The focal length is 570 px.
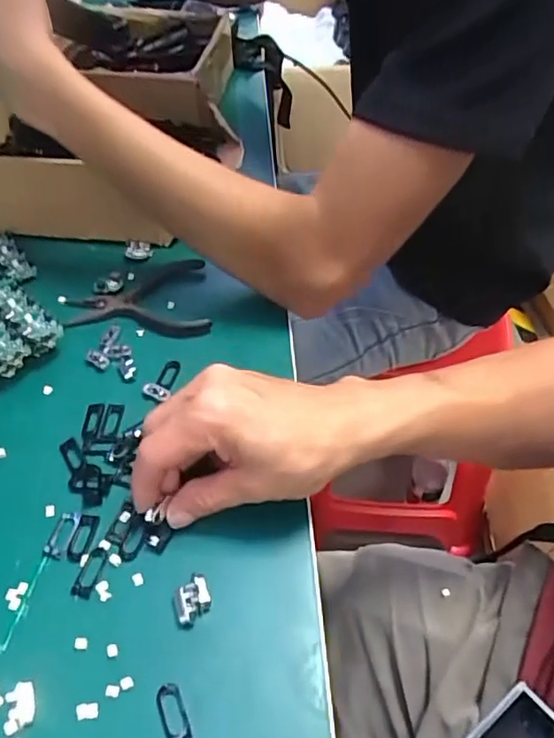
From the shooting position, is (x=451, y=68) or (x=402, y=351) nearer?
(x=451, y=68)

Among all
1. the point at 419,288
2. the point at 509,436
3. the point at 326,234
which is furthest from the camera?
the point at 419,288

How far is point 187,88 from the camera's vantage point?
1.920 feet

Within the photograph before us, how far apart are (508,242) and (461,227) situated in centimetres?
6.9

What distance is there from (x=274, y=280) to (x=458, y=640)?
0.985 ft

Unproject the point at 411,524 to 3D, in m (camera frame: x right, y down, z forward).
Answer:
(0.234, 0.271, 0.991)

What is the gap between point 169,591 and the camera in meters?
0.32

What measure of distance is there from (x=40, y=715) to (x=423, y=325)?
1.826ft

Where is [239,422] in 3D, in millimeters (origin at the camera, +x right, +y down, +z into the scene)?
(-20, 28, 295)

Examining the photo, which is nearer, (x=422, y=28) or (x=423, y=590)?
(x=422, y=28)

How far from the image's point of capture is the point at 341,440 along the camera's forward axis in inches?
12.23

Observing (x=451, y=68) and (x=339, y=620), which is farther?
(x=339, y=620)

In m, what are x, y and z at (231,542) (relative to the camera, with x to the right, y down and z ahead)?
(-0.027, 0.103, 0.335)

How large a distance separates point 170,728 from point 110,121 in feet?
1.22

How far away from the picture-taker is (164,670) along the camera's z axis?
29.1 centimetres

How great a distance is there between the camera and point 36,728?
274 mm

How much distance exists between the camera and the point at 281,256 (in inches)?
15.90

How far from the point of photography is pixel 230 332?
0.45m

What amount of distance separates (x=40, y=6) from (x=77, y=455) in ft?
1.03

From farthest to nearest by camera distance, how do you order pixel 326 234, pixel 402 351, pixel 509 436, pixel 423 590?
pixel 402 351 → pixel 423 590 → pixel 326 234 → pixel 509 436

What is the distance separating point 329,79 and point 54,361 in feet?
2.17

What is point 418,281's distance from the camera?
0.65 meters

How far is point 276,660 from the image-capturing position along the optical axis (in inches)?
11.73
